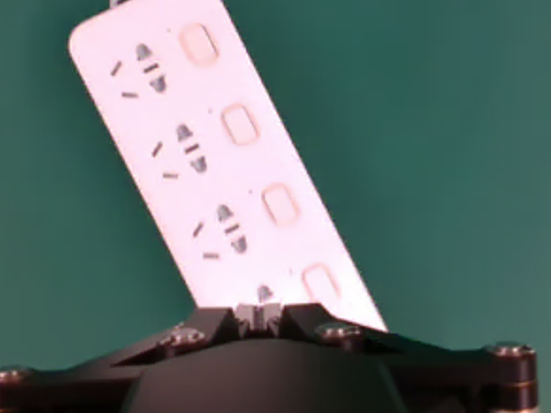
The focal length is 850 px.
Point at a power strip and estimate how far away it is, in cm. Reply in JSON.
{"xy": [175, 86], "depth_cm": 39.7}
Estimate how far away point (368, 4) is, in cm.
42.8
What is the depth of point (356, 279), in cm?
40.2
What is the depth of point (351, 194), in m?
0.428
